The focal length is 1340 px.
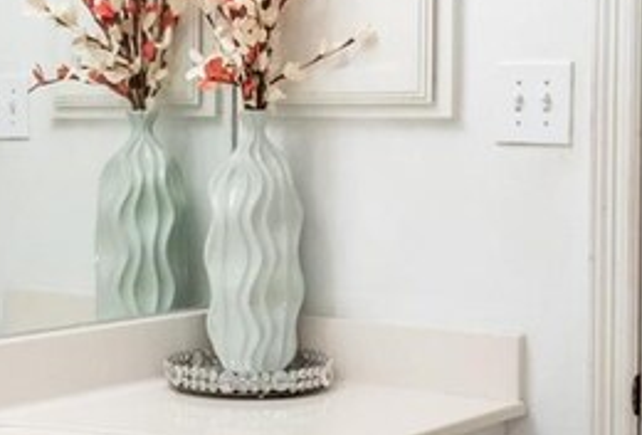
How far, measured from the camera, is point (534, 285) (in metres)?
1.81

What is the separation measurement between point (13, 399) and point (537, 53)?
2.73ft

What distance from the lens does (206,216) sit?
81.6 inches

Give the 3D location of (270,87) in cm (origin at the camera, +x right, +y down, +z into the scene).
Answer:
(-7, -19, 193)

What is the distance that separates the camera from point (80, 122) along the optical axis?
190 cm

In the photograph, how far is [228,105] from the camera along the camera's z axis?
2.11m

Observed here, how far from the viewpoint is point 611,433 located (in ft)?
5.72

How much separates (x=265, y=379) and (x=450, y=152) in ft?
1.34

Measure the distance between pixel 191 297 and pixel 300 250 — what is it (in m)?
0.19

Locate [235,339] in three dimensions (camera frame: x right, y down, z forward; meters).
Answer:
(-0.12, 0.17, 1.89)

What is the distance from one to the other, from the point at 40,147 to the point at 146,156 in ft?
0.61

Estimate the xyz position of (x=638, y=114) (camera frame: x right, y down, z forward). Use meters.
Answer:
(0.41, -0.13, 1.72)

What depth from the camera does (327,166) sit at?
201 centimetres

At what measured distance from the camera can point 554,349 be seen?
1.80m

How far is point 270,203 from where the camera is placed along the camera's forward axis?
1.90 metres

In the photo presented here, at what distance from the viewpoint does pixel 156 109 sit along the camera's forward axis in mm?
1989

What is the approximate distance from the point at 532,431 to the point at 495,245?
0.84ft

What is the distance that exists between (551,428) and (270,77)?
0.64 meters
